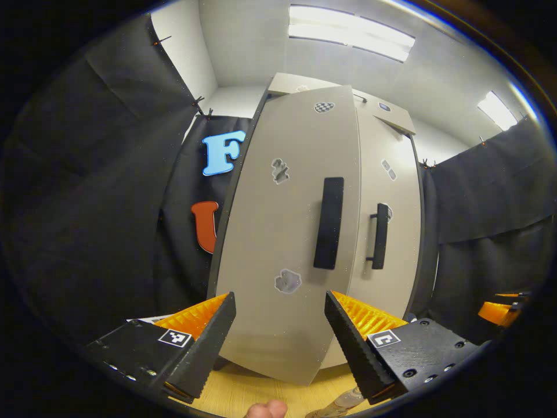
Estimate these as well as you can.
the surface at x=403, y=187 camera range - 372 millimeters
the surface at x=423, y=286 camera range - 878 millimeters
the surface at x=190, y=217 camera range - 961 millimeters
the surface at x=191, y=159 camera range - 1049 millimeters
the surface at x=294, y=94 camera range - 448 millimeters
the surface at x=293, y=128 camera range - 399 millimeters
